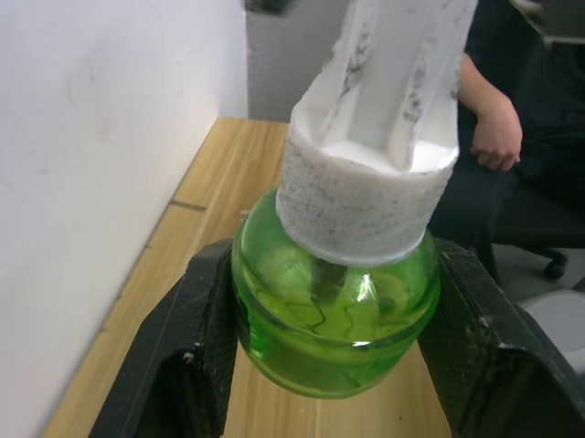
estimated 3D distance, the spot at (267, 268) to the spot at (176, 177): 41.8 centimeters
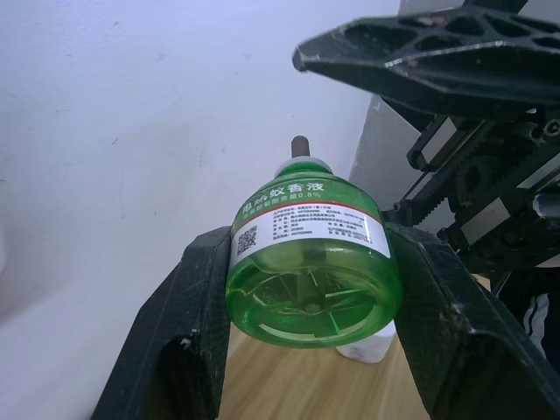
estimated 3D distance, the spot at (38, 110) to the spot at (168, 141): 8.4 centimeters
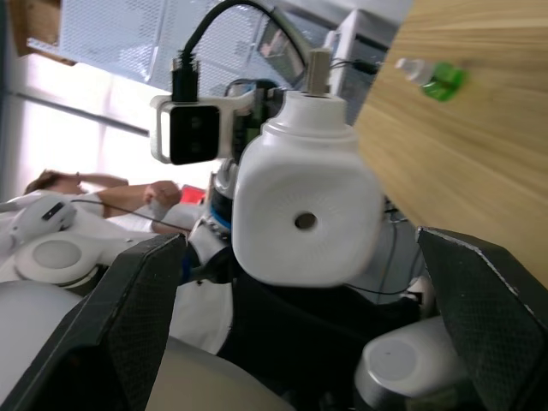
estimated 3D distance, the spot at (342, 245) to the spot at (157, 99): 17.8 centimeters
